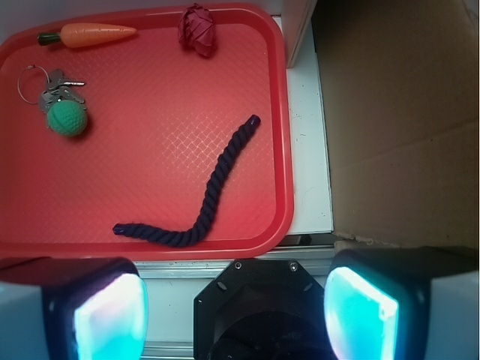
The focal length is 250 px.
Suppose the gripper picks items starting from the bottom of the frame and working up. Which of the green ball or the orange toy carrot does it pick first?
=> The green ball.
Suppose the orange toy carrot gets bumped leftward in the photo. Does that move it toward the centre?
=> No.
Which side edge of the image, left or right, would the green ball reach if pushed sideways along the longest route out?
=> Right.
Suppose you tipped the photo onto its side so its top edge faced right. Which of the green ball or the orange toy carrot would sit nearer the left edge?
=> The green ball.
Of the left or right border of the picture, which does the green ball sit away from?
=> Right.
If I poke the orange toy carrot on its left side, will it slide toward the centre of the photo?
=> Yes.
